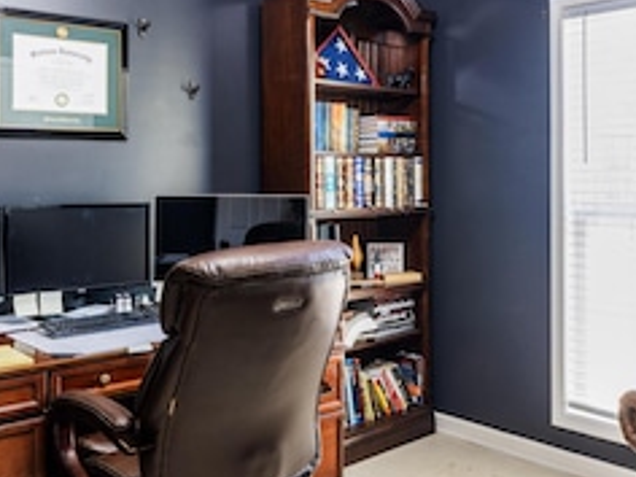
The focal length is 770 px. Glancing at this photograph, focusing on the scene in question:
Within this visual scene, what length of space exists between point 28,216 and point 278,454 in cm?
125

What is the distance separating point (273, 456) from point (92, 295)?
4.03 ft

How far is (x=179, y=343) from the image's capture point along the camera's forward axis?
1775 mm

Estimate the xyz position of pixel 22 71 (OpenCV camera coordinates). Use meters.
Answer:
(-1.04, -0.59, 2.80)

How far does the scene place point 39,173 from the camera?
112 inches

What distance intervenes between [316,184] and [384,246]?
0.61 metres

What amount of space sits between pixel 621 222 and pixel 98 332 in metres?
2.13

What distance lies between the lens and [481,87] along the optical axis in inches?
144

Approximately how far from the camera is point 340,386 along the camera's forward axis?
3.03 m

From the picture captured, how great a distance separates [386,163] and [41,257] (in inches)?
65.0

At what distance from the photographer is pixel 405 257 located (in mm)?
3912

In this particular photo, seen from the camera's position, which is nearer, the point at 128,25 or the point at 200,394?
the point at 200,394

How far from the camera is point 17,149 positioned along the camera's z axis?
2.81 meters

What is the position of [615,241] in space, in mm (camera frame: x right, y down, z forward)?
(1266, 15, 3206)

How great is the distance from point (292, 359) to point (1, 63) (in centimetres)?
160

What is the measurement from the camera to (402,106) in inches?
155

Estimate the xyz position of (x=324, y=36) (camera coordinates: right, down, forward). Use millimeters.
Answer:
(37, -919, 3532)

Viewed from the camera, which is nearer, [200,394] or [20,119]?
[200,394]

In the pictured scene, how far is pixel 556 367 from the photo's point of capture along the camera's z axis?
3.37m

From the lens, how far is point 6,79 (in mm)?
2758
